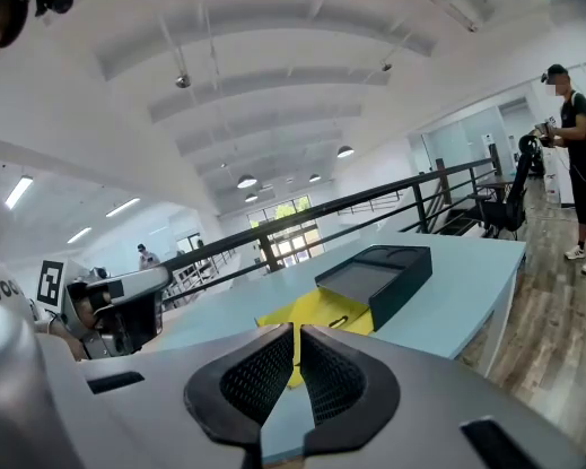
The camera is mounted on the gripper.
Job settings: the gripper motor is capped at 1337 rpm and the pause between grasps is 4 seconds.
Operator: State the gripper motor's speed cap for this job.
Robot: The gripper motor is capped at 1337 rpm.
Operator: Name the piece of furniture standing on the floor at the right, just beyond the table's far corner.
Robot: A black office chair
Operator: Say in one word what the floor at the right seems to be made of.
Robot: Wood
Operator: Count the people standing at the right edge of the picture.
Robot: One
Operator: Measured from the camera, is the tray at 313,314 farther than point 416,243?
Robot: No
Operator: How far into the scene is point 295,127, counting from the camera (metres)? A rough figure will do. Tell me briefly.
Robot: Maybe 4.3 m.
